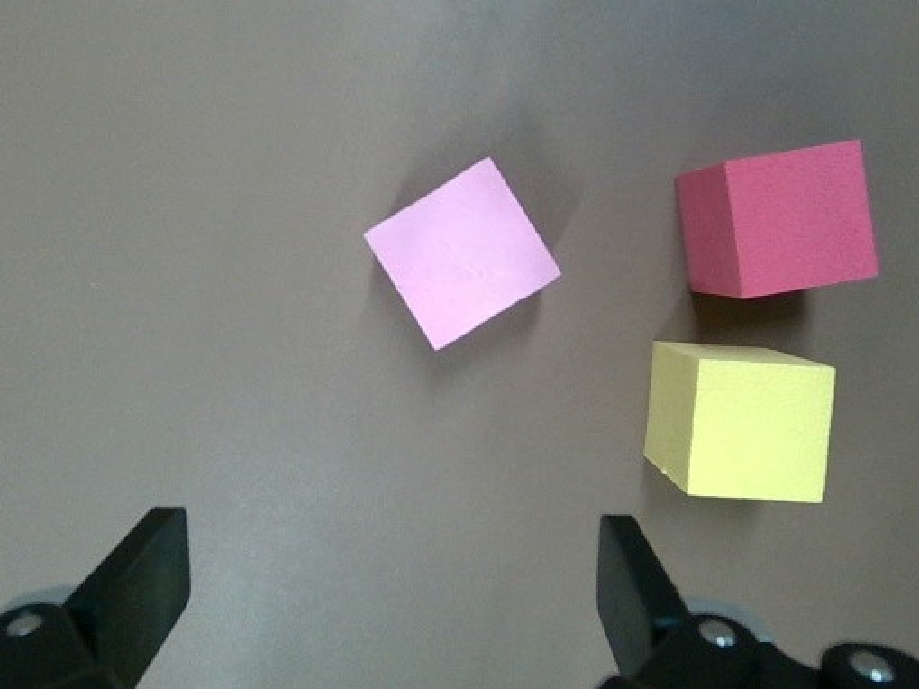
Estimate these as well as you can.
Operator: To keep clear of the red block at <779, 222>, which way should the gripper head, left or right, from the camera's view?
(A) right
(B) left
Robot: B
Operator: If your eyes travel up the frame, which of the yellow foam cube at <739, 413> or the red block at <779, 222> is the final one they meet?
(A) the yellow foam cube
(B) the red block
Robot: B
Operator: Which way, left or right, is the correct direction to pan the camera to centre the yellow foam cube at <739, 413>?
(A) right
(B) left
Robot: A
Operator: The yellow foam cube at <739, 413> sits toward which compass direction, east or west, if this photo was taken with the camera level and looking south?
(A) east
(B) west
Robot: B
